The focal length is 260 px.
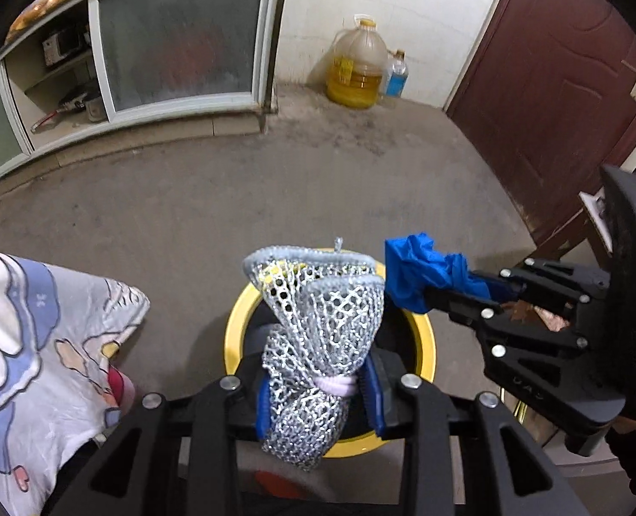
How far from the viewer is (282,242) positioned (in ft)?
2.283

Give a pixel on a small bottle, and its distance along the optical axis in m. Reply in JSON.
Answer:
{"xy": [395, 75], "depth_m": 1.115}

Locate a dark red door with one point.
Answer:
(555, 105)

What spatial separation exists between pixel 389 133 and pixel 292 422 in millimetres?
1264

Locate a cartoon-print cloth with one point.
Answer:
[34, 327]

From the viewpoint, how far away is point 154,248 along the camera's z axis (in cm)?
61.6

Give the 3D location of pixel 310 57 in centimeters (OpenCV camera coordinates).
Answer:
(-4.4, -108.4, 111.9)

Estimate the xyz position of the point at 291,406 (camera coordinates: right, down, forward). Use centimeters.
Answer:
(-0.9, 5.3, 8.3)

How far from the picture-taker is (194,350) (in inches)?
20.23

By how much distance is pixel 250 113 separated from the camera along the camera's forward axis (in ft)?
2.768

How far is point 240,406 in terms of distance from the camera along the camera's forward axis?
6.7cm

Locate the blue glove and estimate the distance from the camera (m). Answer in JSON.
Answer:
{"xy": [423, 276], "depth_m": 0.163}

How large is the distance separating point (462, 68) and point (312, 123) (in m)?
1.141

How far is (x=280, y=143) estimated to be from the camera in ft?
3.006

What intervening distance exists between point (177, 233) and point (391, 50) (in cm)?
141.6

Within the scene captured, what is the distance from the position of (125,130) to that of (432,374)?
1.186 meters

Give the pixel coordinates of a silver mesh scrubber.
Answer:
(324, 327)

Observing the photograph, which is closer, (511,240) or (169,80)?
(169,80)

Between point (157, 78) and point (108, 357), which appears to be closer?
point (108, 357)

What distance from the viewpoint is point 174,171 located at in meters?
0.768

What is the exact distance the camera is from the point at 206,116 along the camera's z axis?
805 mm

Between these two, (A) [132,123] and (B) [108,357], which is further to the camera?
(A) [132,123]
